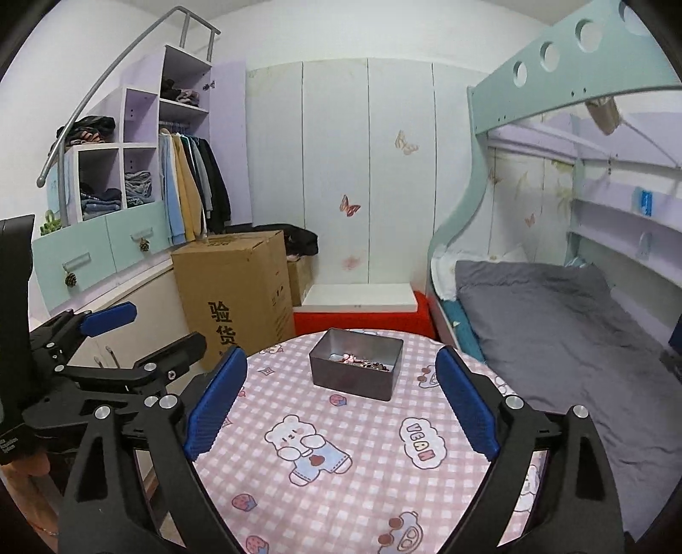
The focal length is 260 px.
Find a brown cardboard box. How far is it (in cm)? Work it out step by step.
Location: (301, 268)
Endpoints: (299, 258), (300, 305)
Span in the image = √((300 − 299)² + (305 − 258)²) = 47 px
Real span ≈ 25.6 cm
Distance = focal length × real span / span in the image = 260 × 25.6 / 47 = 141.6 cm
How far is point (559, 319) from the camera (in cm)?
84.8
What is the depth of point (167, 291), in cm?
97.7
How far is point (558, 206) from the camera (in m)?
1.315
